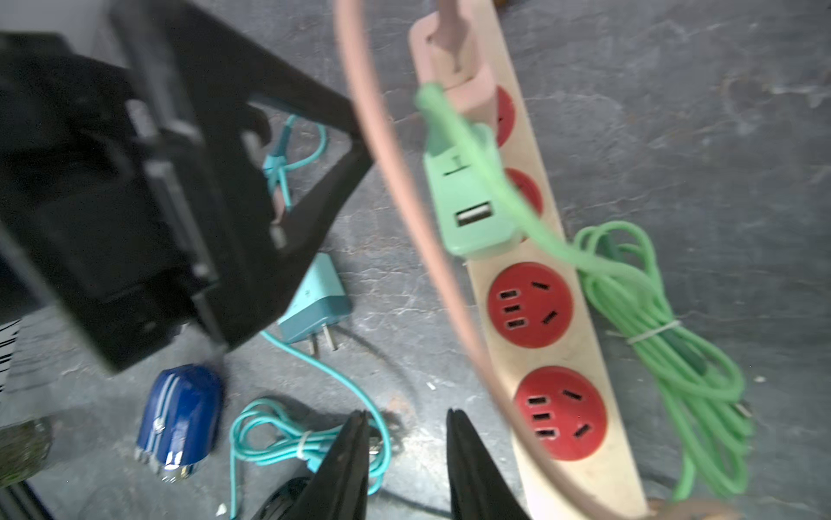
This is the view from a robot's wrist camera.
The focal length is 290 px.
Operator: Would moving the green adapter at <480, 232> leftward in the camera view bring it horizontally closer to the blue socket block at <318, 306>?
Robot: yes
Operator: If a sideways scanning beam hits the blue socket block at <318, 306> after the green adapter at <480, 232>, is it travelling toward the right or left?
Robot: left
